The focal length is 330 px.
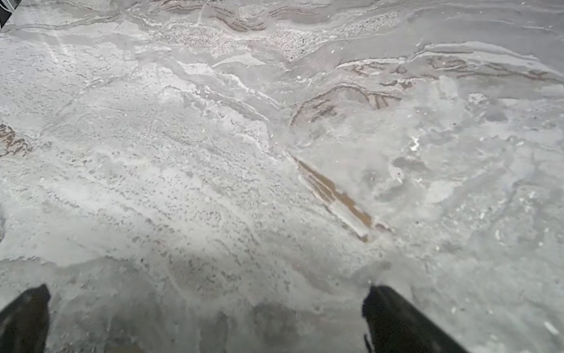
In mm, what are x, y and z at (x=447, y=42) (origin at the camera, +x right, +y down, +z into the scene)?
(107, -86, 239)

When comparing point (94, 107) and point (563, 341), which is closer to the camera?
point (563, 341)

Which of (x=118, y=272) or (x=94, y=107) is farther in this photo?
(x=94, y=107)

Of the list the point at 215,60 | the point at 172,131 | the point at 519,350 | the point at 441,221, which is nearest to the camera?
the point at 519,350

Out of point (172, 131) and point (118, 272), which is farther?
point (172, 131)

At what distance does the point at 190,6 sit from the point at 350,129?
189mm

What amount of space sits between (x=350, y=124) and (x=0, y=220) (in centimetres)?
21.6

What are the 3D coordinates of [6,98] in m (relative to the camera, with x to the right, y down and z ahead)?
(-0.226, -0.058, 0.226)

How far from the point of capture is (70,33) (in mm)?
269

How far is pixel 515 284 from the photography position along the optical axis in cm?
16.2

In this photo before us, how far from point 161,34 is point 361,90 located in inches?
6.71

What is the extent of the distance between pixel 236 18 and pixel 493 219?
0.213m

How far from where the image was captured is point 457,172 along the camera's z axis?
0.188 m

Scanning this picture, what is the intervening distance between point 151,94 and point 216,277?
5.26 inches

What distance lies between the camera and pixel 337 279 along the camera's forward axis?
0.161 meters

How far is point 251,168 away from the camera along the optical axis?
0.622 feet

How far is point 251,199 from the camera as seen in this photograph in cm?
18.0

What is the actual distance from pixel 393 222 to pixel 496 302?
0.141ft

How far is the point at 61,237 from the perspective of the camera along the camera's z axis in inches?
6.61

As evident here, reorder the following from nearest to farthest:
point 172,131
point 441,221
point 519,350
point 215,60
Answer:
point 519,350, point 441,221, point 172,131, point 215,60

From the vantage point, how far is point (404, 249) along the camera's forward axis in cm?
16.8

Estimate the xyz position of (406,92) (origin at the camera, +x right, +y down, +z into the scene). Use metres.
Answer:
(0.073, -0.049, 0.217)

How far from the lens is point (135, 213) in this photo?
6.92 inches
